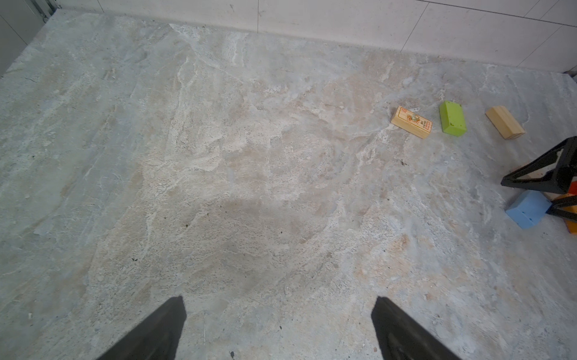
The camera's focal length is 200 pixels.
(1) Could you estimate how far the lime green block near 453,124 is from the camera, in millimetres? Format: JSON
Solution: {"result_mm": 339}
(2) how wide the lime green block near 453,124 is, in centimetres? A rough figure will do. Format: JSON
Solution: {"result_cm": 4}
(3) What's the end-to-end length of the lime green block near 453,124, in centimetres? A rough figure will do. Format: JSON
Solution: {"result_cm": 6}
